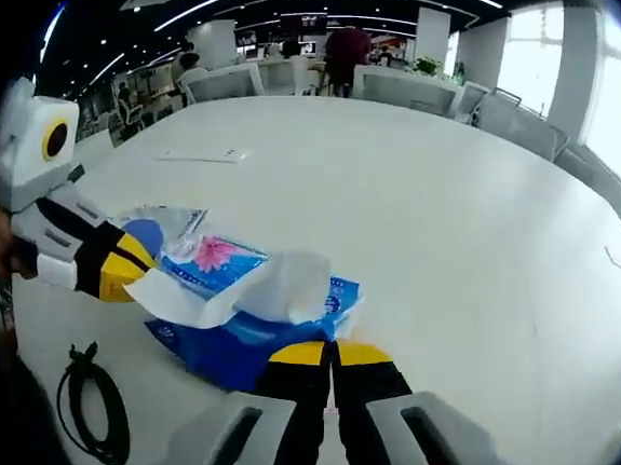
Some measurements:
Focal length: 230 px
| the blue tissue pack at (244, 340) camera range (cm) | 12 |
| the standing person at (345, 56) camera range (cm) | 184 |
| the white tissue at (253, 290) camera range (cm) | 12 |
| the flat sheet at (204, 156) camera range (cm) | 42 |
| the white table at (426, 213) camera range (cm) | 28 |
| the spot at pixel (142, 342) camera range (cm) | 16 |
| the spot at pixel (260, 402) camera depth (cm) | 6 |
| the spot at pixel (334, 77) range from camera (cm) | 206 |
